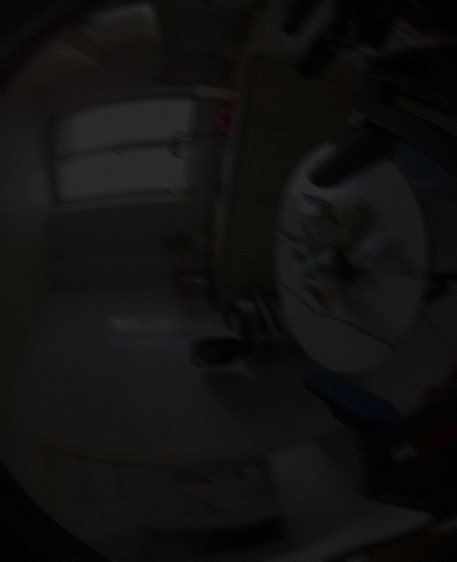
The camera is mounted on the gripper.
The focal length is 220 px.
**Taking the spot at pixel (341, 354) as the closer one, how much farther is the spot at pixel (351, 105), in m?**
0.564

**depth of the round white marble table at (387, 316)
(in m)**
0.363

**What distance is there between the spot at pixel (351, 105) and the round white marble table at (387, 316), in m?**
1.449

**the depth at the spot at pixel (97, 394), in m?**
1.096

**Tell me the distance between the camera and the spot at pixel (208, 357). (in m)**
1.307

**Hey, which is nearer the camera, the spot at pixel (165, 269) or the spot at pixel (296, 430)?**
spot at pixel (296, 430)

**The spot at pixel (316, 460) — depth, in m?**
1.418

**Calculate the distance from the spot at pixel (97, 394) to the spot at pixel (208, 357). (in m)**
0.776

